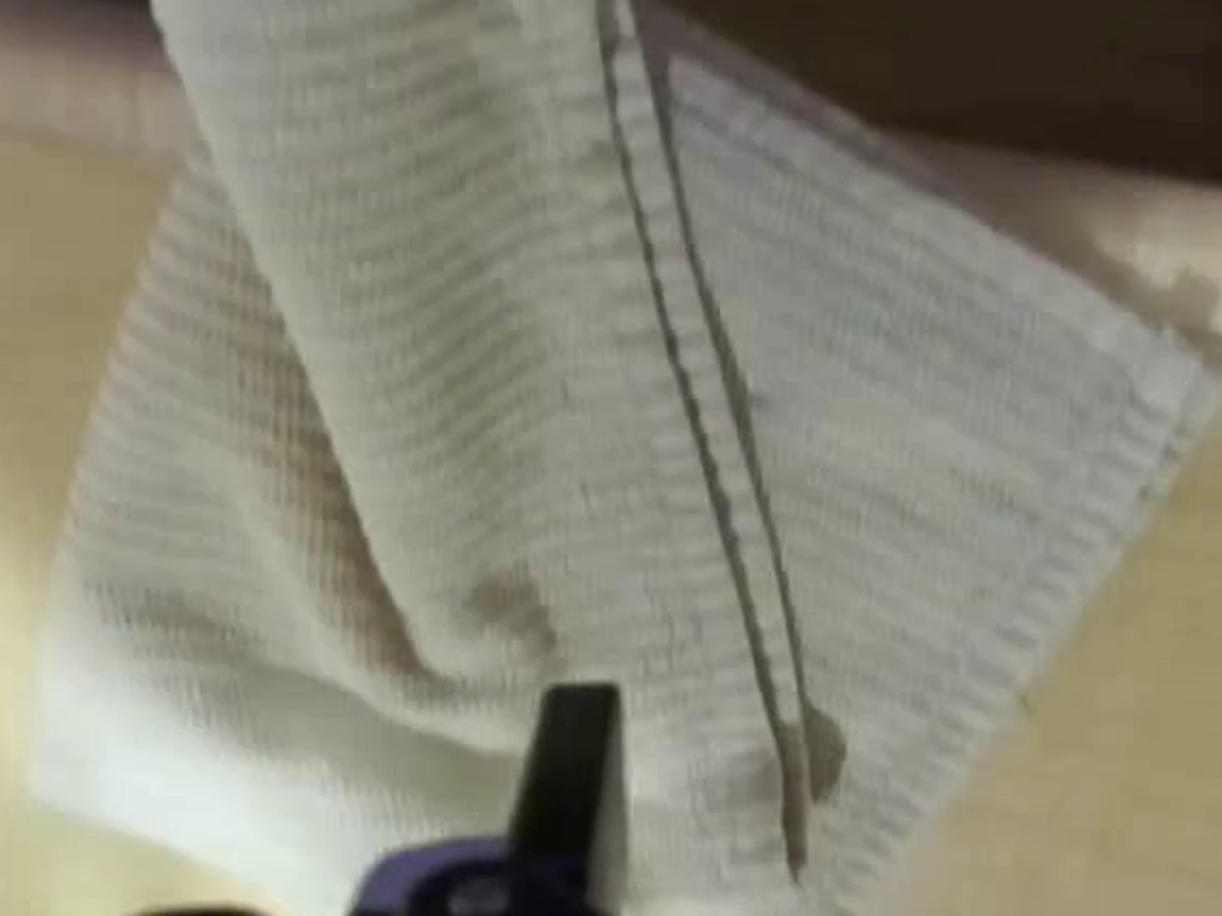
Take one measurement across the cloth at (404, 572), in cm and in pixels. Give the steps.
True span ≈ 21.2 cm
Edges: (203, 860), (759, 65)
Apparent span = sqrt((759 - 203)^2 + (860 - 65)^2) = 970 px
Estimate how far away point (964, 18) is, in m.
1.04
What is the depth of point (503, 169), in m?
0.28
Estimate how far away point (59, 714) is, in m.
0.34
